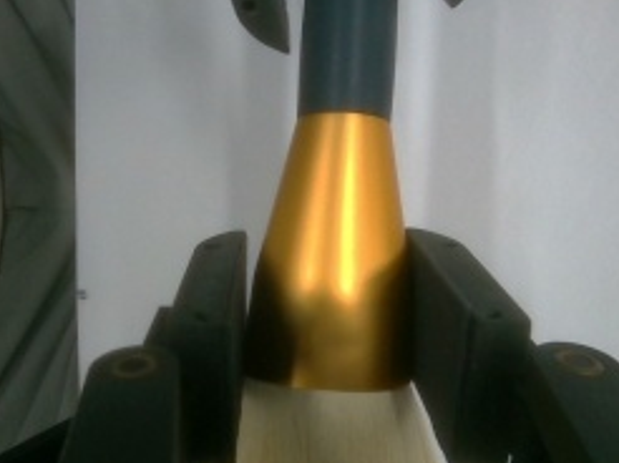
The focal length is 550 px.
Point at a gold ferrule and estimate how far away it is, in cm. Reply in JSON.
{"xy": [325, 320], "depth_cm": 8.1}
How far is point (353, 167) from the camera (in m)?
0.08
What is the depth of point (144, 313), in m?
0.18
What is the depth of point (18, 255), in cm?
26.8
